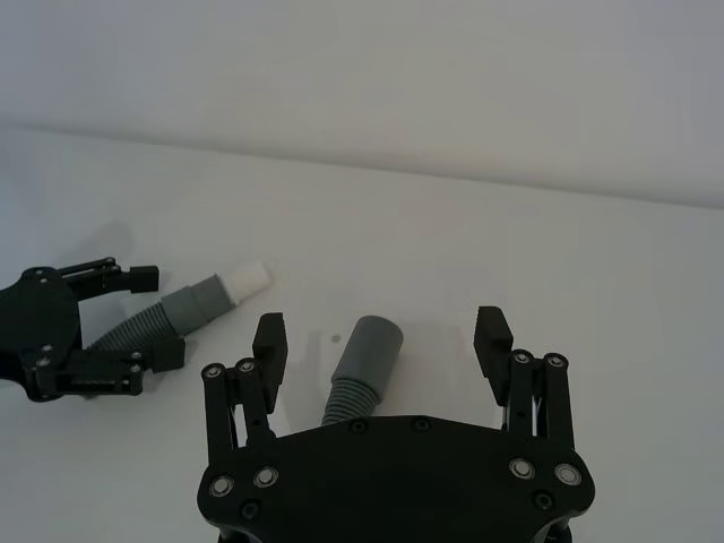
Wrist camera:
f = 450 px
[request] How far away from the viewer does the spot at pixel (x=78, y=173) sit? Measure in inches. Format: JSON
[reply] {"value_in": 19.0}
[request] Quick one: depth of the spot at pixel (x=257, y=273)? Measure in inches. Format: JSON
[reply] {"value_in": 13.5}
[request] Which is further into the scene, the spot at pixel (x=278, y=126) or the spot at pixel (x=173, y=456)? Format: JSON
[reply] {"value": "spot at pixel (x=278, y=126)"}
[request] The spot at pixel (x=113, y=298) — depth? Measure in inches. Format: JSON
[reply] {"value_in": 13.9}
